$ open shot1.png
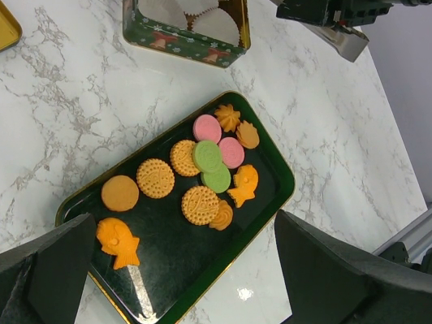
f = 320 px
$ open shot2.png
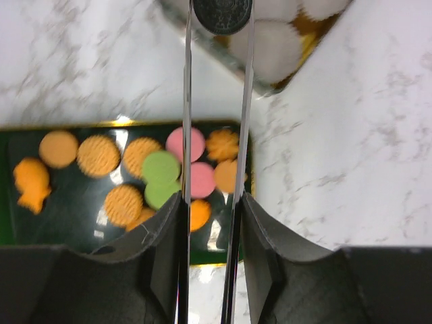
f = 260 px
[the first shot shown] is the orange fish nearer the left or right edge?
left
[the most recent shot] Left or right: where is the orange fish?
left
